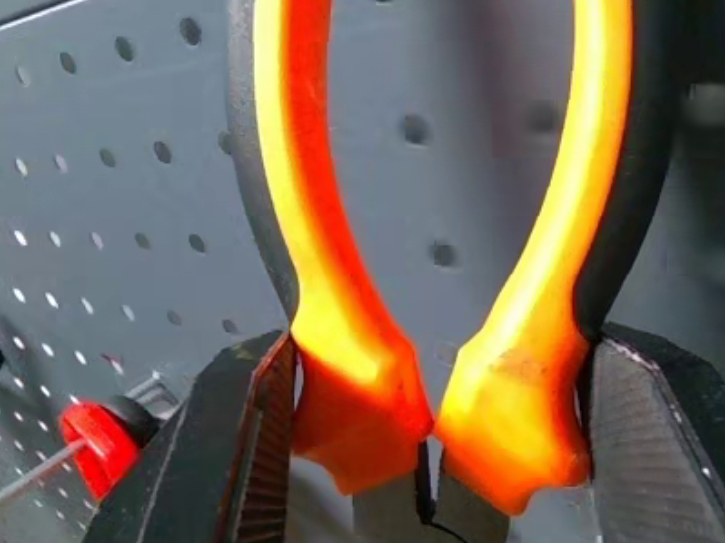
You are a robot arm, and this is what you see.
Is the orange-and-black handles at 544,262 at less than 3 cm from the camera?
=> Nope
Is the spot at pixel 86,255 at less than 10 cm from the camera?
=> Nope
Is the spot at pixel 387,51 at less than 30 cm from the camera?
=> Yep
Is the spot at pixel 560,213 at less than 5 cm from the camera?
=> Nope
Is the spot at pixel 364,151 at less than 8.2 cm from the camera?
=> Nope
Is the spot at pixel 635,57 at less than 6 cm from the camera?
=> Nope
